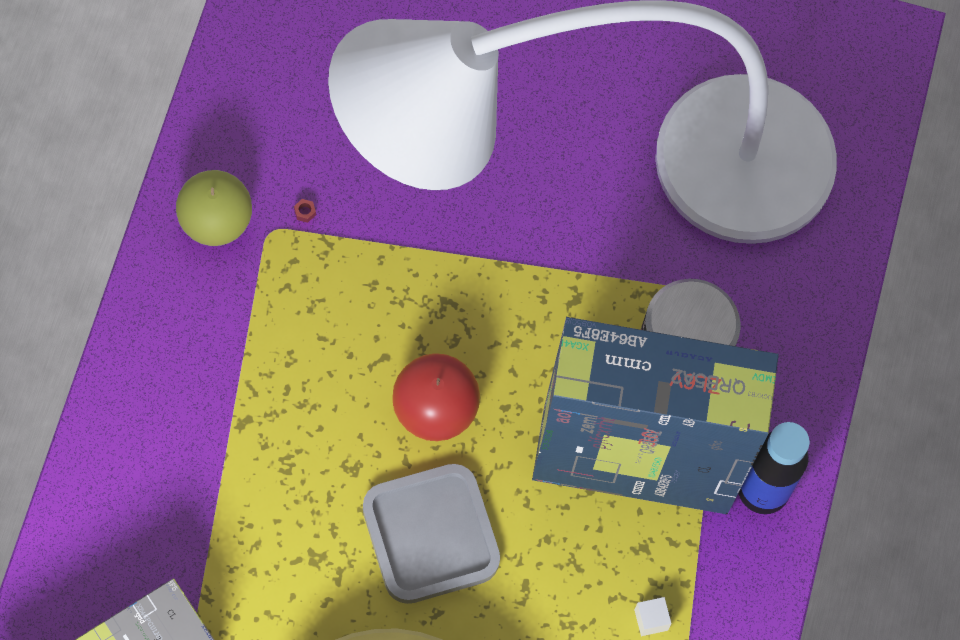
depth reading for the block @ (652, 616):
2.0 m
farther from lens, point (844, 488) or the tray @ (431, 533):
point (844, 488)
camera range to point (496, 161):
2.2 m
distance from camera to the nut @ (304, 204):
2.2 m
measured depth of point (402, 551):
2.1 m
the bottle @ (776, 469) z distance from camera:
2.0 m
